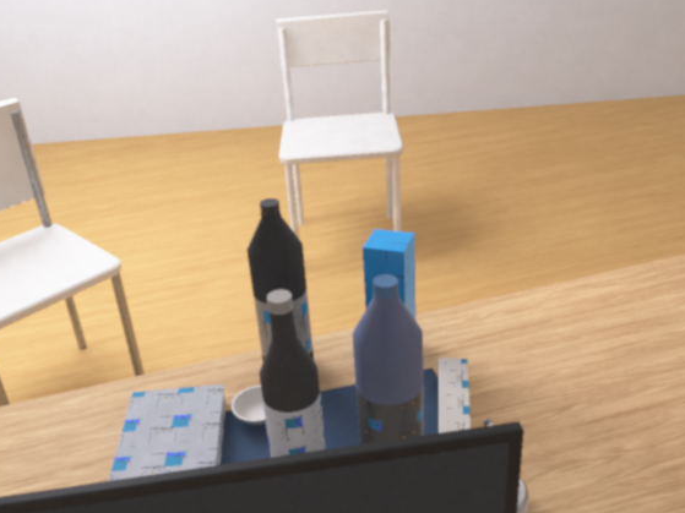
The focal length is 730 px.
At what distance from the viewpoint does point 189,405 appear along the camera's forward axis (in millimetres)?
1125

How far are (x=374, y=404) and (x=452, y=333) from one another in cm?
41.8

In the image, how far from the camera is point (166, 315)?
2.55 m

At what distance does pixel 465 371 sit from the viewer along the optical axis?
114.8cm

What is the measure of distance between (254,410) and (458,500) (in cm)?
71.6

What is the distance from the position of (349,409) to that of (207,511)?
2.341 ft

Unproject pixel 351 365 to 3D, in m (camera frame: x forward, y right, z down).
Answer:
(1.244, 0.014, 0.186)

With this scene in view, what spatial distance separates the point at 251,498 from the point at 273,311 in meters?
0.44

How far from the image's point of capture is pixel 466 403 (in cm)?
108.4

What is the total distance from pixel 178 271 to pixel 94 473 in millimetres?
1812

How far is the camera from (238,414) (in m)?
1.13

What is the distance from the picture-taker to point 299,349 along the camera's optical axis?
0.91 metres

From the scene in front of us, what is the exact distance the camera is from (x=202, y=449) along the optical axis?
1039mm

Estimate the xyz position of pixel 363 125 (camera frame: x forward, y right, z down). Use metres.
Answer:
(2.788, 0.079, -0.500)

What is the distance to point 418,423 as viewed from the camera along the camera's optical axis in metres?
0.95

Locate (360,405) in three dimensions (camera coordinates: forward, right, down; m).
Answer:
(0.947, 0.024, 0.194)

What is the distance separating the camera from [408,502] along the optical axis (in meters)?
0.47
